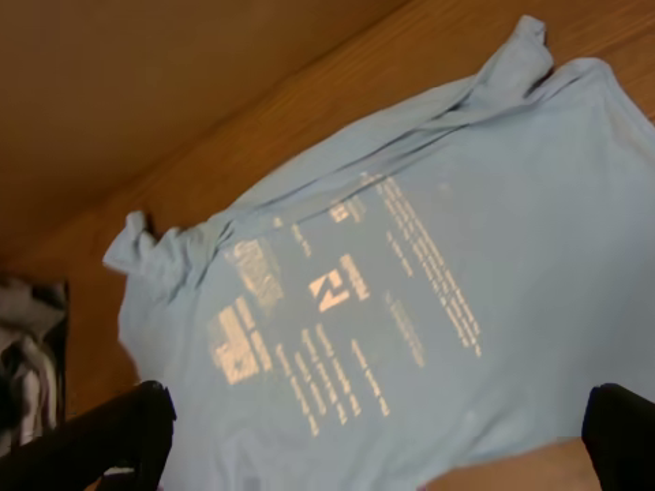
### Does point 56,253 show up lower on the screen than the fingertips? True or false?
False.

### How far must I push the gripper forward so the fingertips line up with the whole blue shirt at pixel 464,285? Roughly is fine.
0.34 m.

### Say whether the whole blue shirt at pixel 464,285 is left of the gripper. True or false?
False.

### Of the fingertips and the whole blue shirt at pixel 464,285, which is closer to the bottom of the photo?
The fingertips.

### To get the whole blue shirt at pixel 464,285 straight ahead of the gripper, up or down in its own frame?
Down.

